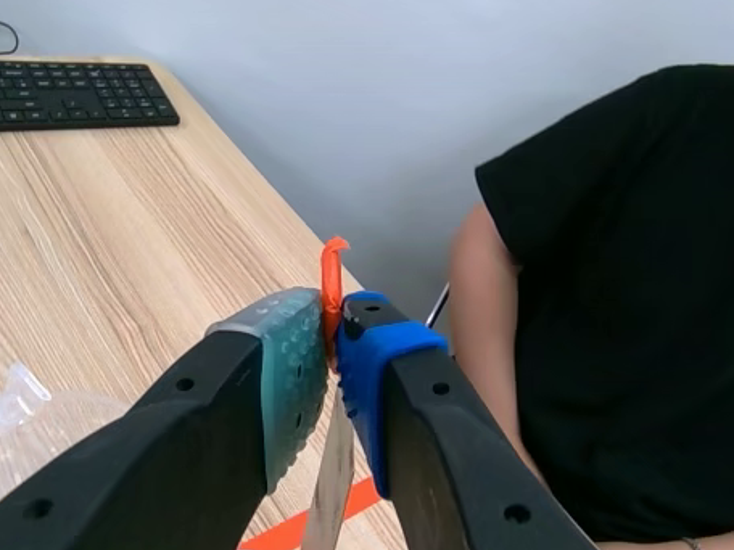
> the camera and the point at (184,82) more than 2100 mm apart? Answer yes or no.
No.
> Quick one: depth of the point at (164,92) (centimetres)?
79.5 cm.
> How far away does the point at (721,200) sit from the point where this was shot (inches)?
22.3 in.
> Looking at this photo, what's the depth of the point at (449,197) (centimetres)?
93.2 cm.
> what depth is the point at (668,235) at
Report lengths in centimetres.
59.1 cm.
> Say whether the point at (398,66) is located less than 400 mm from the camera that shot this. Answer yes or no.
No.
